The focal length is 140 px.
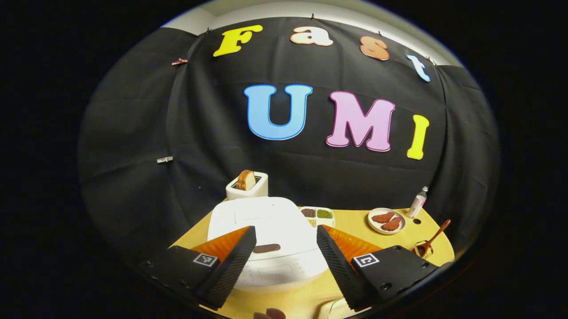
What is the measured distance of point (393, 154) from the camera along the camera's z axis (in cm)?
56.8

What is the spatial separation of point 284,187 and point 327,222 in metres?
0.294

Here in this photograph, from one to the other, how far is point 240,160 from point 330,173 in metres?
0.453

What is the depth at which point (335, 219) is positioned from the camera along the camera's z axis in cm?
54.2

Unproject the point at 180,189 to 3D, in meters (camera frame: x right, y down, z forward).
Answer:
(-0.667, 0.196, 0.718)

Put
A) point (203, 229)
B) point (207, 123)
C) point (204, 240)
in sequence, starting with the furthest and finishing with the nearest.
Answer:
1. point (207, 123)
2. point (203, 229)
3. point (204, 240)

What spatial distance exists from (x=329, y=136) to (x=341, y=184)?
0.278 meters

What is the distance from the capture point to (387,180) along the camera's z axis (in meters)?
0.608

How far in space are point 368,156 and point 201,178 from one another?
925 mm

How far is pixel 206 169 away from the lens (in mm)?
730

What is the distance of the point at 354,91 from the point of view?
1.733ft

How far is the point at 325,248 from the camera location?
0.102m

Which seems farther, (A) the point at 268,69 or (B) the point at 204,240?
(A) the point at 268,69

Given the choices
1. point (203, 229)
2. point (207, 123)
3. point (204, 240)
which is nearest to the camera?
point (204, 240)

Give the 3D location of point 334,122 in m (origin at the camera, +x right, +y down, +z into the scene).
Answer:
(0.228, -0.203, 0.590)

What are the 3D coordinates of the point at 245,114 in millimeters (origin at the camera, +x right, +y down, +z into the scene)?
(-185, -261, 617)

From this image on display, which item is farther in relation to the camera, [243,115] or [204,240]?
[243,115]

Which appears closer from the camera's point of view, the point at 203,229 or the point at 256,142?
the point at 203,229

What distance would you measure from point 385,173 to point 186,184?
1.157 m

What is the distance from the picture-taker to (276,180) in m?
0.703

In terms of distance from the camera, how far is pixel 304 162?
0.661 metres

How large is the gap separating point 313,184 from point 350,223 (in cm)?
28.5

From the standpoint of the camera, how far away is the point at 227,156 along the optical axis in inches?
27.21
